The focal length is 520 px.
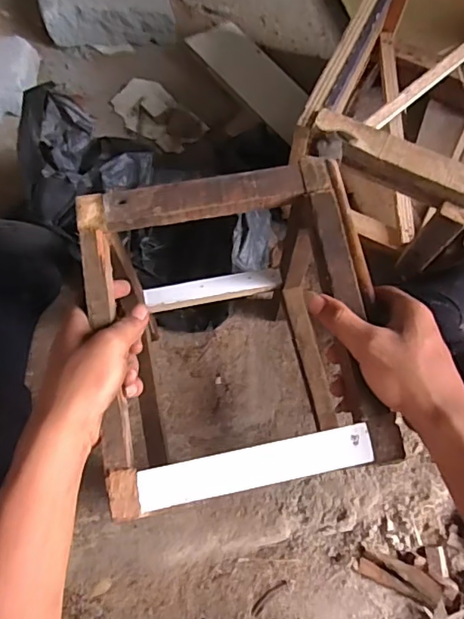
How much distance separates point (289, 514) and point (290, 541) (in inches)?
1.53

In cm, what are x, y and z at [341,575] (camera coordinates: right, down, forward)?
(14.6, 35.7, 68.6)

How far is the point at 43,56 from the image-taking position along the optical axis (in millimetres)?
894

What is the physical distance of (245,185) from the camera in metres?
0.445

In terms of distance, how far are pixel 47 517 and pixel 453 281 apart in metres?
0.543

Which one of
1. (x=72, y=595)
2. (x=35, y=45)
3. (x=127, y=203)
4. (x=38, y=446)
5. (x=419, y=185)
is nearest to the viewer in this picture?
(x=38, y=446)

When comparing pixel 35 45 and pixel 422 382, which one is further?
pixel 35 45

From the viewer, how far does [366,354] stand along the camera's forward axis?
37.5cm

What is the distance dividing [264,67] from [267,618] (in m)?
0.835

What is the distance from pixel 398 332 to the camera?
0.381 meters

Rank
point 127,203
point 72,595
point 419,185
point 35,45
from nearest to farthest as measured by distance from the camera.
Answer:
point 127,203 → point 419,185 → point 72,595 → point 35,45

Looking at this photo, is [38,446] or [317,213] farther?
[317,213]

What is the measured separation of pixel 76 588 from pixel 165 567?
0.383ft

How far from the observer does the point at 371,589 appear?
68.0 cm

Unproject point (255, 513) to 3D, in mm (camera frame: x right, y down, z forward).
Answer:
(30, 270, 677)

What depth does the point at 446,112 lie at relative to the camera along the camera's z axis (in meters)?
0.847

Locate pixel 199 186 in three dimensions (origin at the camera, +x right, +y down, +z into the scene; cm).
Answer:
(-2.7, -10.3, 44.4)

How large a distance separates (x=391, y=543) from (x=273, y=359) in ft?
0.967

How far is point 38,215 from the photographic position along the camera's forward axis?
28.40 inches

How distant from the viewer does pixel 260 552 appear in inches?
27.01

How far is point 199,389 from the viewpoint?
2.373 feet

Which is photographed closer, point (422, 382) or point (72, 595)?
point (422, 382)

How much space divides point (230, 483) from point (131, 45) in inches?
31.67
